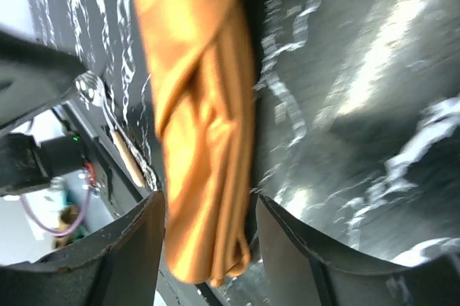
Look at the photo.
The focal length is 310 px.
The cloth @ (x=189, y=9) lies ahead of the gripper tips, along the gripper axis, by 7.9 cm.
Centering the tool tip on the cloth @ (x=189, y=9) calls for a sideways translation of 0.9 cm to the left.
